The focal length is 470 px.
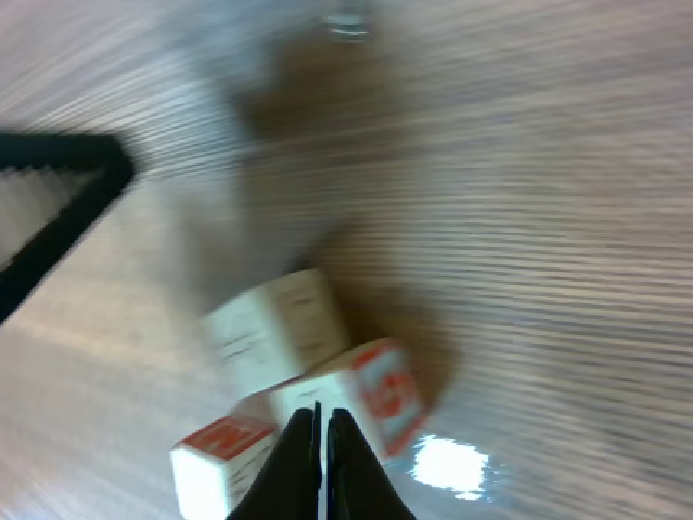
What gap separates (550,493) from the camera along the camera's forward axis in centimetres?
13.3

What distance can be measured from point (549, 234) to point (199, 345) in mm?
155

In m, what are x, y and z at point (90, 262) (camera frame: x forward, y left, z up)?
(0.254, 0.143, -0.001)

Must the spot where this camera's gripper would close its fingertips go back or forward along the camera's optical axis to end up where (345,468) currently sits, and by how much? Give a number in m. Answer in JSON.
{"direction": "back", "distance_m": 0.027}

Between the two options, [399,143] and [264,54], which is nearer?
[399,143]

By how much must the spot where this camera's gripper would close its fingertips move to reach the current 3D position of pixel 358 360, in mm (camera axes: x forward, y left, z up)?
(43, -8, 5)

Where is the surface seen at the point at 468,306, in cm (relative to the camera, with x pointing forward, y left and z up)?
(13.7, -3.5, -1.4)

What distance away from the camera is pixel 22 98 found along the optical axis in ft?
0.877

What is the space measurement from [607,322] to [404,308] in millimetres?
55

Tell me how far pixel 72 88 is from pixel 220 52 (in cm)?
11.3

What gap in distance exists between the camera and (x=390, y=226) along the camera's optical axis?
0.481 ft

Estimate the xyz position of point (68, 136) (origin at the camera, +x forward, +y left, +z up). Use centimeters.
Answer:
(14.1, 8.7, 3.9)

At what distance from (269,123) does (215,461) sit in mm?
125

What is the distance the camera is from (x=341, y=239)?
0.157 meters

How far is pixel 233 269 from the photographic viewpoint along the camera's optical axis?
19.0 centimetres

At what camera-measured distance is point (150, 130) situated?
205 mm

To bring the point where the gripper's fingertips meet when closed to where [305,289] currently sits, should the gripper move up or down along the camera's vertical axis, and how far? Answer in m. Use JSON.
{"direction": "up", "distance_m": 0.025}

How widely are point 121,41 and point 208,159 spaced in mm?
76

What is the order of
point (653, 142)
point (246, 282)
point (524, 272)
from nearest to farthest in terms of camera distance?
1. point (653, 142)
2. point (524, 272)
3. point (246, 282)

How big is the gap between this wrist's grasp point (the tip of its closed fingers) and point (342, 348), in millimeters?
63

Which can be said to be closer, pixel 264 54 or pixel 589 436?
pixel 589 436

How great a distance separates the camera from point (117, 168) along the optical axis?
150 millimetres

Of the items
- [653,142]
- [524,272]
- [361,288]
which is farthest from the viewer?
[361,288]

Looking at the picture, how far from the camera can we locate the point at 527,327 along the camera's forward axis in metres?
0.129

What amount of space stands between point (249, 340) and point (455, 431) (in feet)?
0.230

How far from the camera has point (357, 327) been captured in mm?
160

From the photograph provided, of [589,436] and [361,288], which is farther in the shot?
[361,288]
